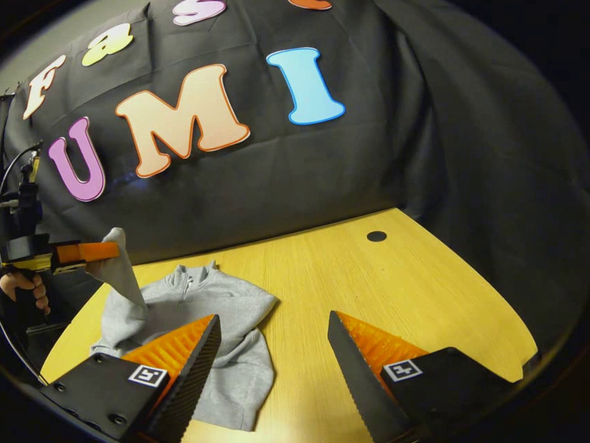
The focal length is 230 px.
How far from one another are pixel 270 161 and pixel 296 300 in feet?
1.396

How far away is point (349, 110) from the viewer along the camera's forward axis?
573 mm

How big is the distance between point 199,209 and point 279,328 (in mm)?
464

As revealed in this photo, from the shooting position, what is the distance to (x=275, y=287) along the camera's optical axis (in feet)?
1.555

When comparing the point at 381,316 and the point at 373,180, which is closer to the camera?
the point at 381,316

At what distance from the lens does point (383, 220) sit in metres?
0.652

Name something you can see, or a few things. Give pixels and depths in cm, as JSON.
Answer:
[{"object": "soft grey garment", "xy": [240, 313], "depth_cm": 37.1}, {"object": "smooth yellow table", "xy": [381, 295], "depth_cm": 38.1}]

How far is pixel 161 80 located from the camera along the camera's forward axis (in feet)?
1.471

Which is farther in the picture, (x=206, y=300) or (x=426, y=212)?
(x=426, y=212)

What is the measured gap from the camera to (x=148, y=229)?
0.622m

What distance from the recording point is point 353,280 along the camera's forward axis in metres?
0.442

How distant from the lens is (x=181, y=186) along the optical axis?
1.951ft

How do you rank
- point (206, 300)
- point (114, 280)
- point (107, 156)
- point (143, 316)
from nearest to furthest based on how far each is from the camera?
point (114, 280) < point (143, 316) < point (206, 300) < point (107, 156)

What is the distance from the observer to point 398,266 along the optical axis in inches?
17.55

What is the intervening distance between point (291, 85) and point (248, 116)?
16.9cm

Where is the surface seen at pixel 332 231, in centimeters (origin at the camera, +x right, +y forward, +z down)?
(11.2, 65.7, 3.5)

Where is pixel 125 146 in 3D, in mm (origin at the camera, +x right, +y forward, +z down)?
(-510, 496, -267)

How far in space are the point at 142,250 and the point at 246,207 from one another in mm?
427
